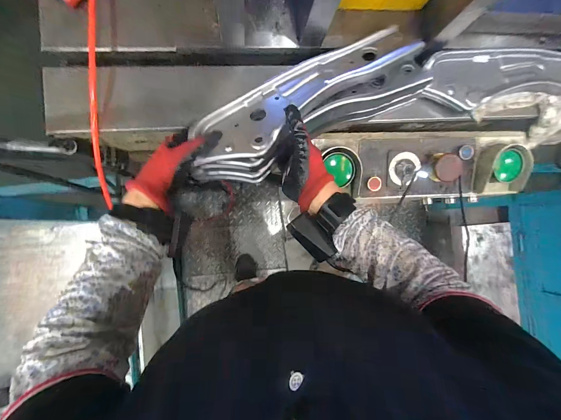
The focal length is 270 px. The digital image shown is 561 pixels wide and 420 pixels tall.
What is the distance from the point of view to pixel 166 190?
1.217 ft

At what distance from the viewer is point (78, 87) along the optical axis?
477 millimetres

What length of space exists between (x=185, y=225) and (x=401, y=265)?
1.113m

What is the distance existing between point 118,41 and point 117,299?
43.9 centimetres

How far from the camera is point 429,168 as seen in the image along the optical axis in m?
0.565

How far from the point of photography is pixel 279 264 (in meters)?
1.333

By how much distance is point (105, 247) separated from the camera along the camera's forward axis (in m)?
0.320

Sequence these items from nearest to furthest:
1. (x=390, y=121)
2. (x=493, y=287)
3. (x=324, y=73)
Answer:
(x=324, y=73) < (x=390, y=121) < (x=493, y=287)

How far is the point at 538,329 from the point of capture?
0.991m

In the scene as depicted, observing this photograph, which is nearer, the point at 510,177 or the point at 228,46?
the point at 228,46

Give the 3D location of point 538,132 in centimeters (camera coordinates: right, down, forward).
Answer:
(57.3, -17.2, 60.3)

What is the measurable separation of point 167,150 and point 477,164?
0.635 m

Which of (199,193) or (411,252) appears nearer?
(411,252)

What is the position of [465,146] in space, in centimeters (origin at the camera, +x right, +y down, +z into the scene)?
(39.2, -13.5, 57.4)

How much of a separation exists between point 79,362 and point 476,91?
72.7 centimetres

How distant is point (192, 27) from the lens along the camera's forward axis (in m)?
0.472

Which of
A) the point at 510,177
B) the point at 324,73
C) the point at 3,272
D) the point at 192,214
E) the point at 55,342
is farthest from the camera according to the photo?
the point at 192,214

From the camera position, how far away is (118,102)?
46.5 centimetres

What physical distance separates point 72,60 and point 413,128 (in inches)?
26.00

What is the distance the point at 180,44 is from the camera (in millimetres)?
475

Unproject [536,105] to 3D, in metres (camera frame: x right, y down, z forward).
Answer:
(0.539, -0.219, 0.570)

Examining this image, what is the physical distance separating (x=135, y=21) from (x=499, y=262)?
2.246 metres

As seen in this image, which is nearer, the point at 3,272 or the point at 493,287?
the point at 3,272
